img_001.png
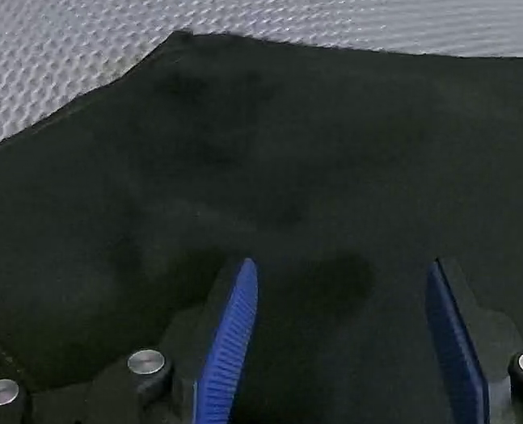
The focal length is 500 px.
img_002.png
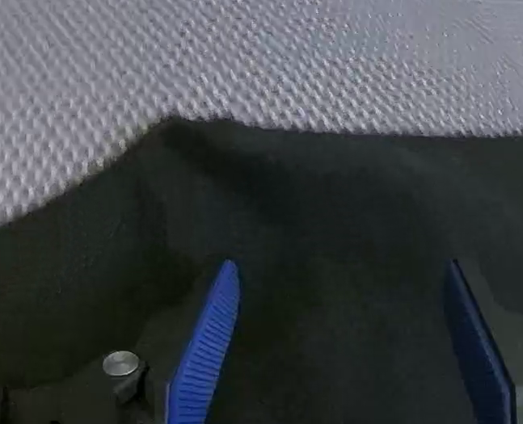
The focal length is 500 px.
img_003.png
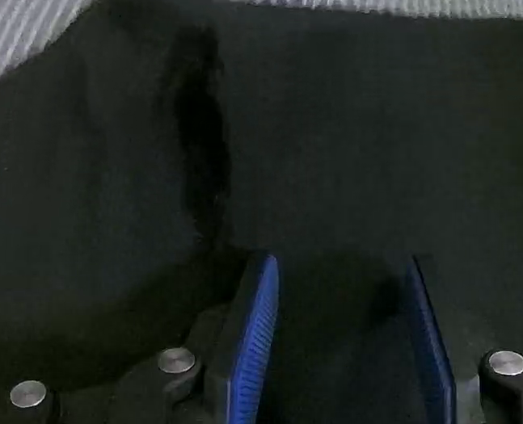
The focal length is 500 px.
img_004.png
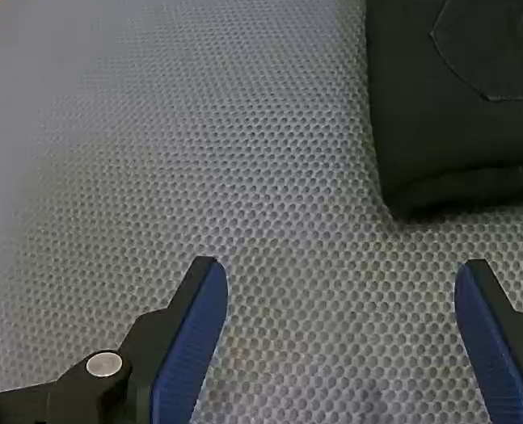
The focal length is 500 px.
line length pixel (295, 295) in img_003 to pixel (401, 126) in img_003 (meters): 0.063
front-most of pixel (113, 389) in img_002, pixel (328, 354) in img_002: pixel (113, 389) in img_002
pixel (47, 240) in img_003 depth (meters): 0.118
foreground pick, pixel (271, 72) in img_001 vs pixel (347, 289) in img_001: pixel (347, 289) in img_001
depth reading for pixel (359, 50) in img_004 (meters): 0.321
